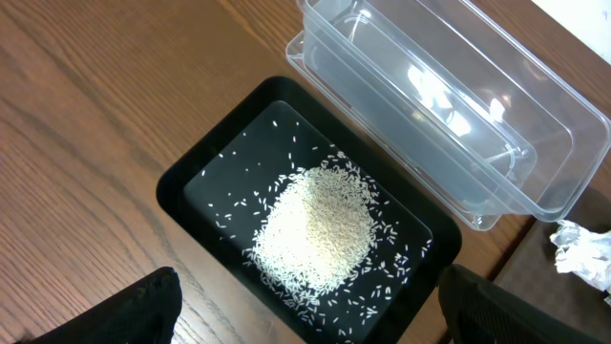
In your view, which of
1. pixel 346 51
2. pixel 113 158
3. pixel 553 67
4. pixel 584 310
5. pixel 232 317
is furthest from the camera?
pixel 553 67

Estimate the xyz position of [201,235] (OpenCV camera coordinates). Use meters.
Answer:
(-0.110, 0.065, 0.323)

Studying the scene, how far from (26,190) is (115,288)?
13.8 centimetres

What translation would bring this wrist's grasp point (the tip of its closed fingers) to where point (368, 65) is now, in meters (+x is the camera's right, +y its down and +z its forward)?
(0.056, -0.131, 0.186)

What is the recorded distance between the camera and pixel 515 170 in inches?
15.07

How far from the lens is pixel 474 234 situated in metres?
0.36

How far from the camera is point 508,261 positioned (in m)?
0.36

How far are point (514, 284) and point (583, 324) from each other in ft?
0.30

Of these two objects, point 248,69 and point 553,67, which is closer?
point 248,69

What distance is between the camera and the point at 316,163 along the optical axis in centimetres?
35.5

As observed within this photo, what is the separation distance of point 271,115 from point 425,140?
17.2 cm

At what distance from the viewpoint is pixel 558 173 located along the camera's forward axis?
30.6cm

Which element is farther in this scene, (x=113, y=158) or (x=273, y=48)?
(x=273, y=48)

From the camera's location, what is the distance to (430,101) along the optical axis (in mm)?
392

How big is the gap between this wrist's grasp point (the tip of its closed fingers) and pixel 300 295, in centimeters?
24.5

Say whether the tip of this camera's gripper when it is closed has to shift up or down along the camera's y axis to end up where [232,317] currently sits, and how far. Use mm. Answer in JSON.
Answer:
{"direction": "down", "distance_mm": 112}

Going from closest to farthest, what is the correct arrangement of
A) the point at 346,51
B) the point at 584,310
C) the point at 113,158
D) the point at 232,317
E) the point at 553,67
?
the point at 346,51 → the point at 232,317 → the point at 113,158 → the point at 584,310 → the point at 553,67

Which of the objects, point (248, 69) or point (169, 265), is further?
point (248, 69)

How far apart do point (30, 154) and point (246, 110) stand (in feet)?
0.76

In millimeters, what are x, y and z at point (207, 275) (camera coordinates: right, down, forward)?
(-103, 105, 317)

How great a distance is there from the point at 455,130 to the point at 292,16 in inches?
10.03

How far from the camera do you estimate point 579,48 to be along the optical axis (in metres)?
0.45

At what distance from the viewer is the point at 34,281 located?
0.30 meters

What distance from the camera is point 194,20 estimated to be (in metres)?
0.38

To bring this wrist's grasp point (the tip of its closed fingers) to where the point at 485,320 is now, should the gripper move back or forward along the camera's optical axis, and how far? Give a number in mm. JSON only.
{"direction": "back", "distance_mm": 23}

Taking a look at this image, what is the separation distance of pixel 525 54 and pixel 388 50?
6.05 inches

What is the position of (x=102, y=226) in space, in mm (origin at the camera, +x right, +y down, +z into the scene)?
(-210, 56, 315)
